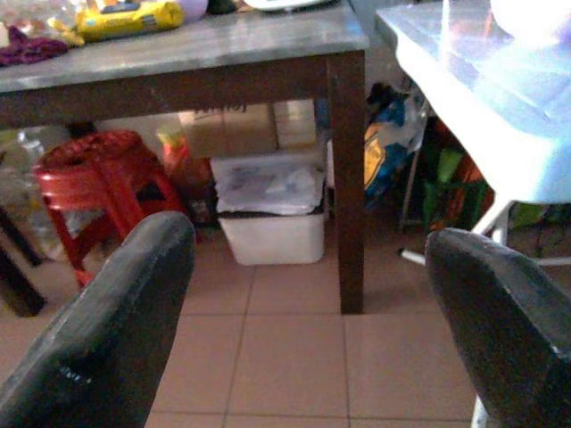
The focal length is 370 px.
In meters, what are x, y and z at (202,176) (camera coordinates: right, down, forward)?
(-0.301, -0.125, 1.289)

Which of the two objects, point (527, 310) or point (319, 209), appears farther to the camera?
point (319, 209)

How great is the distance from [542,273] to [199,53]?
63.2cm

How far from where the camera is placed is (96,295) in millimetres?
64

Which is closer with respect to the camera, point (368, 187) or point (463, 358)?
point (463, 358)

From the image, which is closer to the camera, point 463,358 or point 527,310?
point 527,310

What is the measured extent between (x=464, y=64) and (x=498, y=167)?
0.579 feet

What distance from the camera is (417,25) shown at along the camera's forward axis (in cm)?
59.6

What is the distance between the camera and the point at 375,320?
958 millimetres

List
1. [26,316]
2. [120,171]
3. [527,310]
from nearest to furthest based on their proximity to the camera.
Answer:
[527,310] → [120,171] → [26,316]

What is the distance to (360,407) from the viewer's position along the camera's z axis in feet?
2.63

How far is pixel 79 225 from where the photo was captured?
1.22 meters

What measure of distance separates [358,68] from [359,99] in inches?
2.08

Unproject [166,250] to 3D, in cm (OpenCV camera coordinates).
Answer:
(-2.7, 0.8, 7.9)

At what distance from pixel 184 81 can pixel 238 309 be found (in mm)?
657

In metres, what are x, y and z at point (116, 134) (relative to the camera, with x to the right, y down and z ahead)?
(-0.496, -0.225, 1.045)

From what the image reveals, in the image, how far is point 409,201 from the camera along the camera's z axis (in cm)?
118.3

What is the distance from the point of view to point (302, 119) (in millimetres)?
1142

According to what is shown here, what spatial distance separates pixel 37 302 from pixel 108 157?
0.56 metres

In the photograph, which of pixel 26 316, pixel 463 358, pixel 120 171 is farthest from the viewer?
pixel 26 316

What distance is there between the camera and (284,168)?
112.9cm

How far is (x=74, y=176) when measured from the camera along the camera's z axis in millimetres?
891

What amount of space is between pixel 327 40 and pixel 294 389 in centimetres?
74.5
